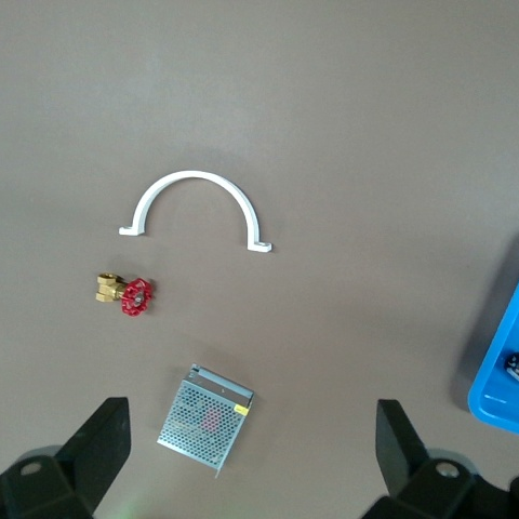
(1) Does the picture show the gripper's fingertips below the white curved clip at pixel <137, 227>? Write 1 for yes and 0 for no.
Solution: 1
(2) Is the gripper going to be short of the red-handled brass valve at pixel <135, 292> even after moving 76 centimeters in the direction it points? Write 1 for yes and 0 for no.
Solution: 0
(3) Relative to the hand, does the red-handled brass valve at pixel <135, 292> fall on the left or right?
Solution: Left
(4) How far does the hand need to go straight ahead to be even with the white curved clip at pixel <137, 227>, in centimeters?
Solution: 38.9 centimeters
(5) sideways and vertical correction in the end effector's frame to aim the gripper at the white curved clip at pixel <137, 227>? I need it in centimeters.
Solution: Left 17.5 centimeters; up 7.6 centimeters
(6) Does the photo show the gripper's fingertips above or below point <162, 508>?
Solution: Above
